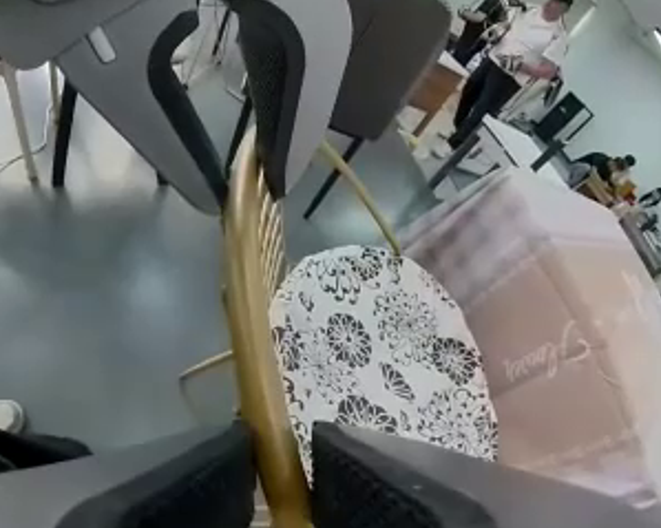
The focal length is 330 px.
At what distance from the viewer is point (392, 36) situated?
59.3cm

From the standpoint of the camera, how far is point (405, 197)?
1.64m

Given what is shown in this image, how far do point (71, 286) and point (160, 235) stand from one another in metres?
0.29

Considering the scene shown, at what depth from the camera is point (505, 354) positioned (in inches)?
22.73

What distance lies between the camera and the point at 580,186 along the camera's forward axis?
400.3 cm

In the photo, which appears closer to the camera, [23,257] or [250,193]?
[250,193]

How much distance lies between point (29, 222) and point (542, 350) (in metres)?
1.22

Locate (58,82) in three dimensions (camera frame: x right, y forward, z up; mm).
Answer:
(-888, 808, 616)

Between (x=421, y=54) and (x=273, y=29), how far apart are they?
0.67 m

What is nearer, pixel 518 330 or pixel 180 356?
pixel 518 330

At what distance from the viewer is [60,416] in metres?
0.54

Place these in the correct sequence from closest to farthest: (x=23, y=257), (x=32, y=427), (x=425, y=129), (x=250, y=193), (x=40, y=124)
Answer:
(x=250, y=193)
(x=32, y=427)
(x=23, y=257)
(x=40, y=124)
(x=425, y=129)

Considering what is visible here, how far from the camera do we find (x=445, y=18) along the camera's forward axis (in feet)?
1.80

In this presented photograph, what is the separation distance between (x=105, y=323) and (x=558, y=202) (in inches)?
41.46

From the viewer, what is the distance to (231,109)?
1.40m

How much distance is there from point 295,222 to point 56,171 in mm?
797

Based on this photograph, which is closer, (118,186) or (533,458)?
(533,458)

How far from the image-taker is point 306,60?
0.11 metres

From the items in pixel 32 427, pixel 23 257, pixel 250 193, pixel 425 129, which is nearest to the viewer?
pixel 250 193

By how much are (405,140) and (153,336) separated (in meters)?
1.86

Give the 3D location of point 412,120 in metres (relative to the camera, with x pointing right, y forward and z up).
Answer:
(0.596, 2.261, 1.012)

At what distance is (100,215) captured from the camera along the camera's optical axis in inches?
32.19

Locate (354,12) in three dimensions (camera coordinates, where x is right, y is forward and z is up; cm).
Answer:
(5.9, 54.6, 47.5)
